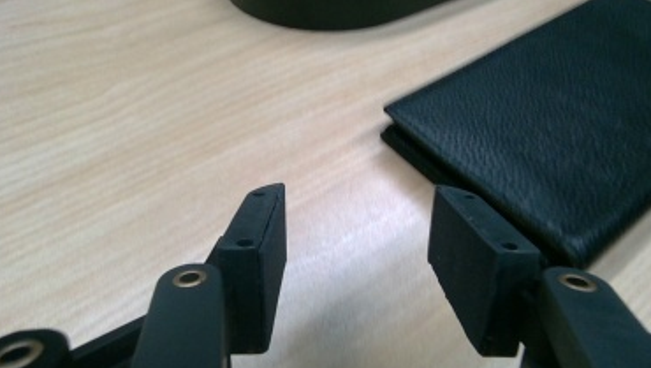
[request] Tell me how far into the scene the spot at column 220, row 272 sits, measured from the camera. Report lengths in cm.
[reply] 7.1 cm
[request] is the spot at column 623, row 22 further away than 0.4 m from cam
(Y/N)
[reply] N
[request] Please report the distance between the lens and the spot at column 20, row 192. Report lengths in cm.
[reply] 15.4 cm
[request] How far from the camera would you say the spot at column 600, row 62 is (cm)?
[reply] 18.3 cm
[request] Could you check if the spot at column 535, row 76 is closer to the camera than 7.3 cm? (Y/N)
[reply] N
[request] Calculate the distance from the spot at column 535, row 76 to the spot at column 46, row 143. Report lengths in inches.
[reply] 8.9 in
